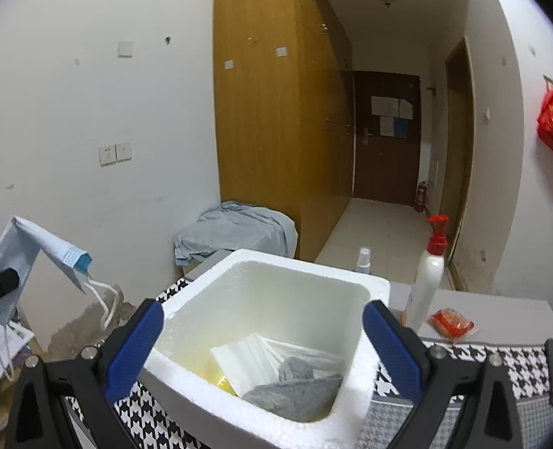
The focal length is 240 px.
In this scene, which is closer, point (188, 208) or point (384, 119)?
point (188, 208)

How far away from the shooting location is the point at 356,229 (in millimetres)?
2637

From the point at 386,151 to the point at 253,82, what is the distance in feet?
9.01

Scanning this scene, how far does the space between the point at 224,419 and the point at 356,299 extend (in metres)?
0.16

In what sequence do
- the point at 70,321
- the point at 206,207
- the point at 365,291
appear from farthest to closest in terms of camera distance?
the point at 206,207 → the point at 70,321 → the point at 365,291

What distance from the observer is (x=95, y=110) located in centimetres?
73.0

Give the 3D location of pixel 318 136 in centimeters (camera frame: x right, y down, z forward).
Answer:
(30.5, -62.9, 162.9)

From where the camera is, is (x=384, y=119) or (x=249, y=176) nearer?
(x=249, y=176)

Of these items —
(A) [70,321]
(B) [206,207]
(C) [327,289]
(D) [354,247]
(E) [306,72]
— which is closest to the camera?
(C) [327,289]

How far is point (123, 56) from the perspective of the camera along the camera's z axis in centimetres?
75.8

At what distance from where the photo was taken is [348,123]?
284.4 cm

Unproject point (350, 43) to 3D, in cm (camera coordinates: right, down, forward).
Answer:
(120.9, -284.1, 285.9)

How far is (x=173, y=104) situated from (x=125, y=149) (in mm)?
399

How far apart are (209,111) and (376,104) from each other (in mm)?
2822

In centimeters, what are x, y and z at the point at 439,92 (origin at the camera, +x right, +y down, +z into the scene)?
(208.8, -168.2, 219.9)

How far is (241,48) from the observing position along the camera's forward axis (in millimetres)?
1211

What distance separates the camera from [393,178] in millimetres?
3403

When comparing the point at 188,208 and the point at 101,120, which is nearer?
the point at 101,120

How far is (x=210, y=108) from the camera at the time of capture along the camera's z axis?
4.627 ft

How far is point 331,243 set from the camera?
2.31 metres

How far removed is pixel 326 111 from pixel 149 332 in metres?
2.01

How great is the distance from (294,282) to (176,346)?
13.2cm

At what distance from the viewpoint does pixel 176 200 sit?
1290mm
